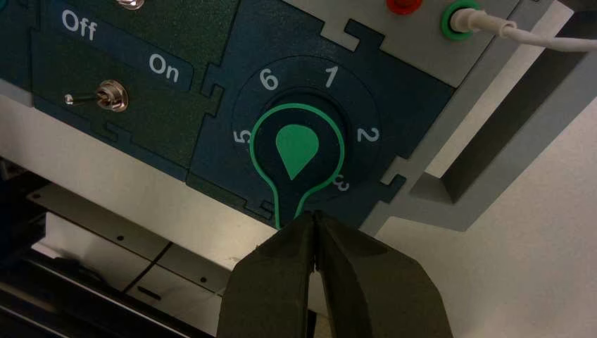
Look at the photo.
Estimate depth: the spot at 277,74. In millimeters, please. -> Approximately 136 millimeters.
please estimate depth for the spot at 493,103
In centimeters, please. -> Approximately 20.9 centimeters.
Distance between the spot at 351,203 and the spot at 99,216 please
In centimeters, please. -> Approximately 48.9 centimeters.
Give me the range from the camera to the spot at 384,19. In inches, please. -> Approximately 4.7 inches.
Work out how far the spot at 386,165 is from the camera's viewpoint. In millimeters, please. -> Approximately 145 millimeters.
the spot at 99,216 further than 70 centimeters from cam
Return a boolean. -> False
